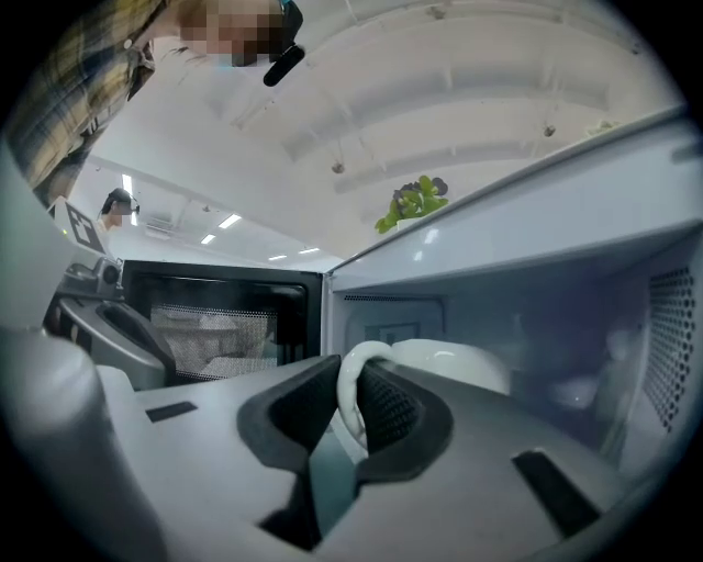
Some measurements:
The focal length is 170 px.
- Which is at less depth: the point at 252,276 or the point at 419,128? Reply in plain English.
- Between the point at 252,276 and the point at 419,128, the lens is nearest to the point at 252,276.
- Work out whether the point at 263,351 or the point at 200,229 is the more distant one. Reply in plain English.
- Looking at the point at 263,351 and the point at 200,229, the one further back is the point at 200,229.
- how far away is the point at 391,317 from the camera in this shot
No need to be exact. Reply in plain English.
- In this image, the depth of the point at 391,317 is roughly 29 cm.
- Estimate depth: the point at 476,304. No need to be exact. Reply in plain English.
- Looking through the camera, the point at 476,304 is about 28 cm away.
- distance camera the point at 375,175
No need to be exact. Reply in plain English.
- In camera coordinates, the point at 375,175 has a depth of 311 cm.
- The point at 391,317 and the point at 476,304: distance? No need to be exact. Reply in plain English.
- From the point at 391,317 to the point at 476,304 it is 17 cm.
